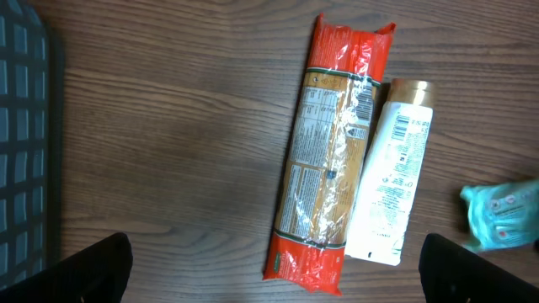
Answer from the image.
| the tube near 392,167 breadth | 2.3 in |
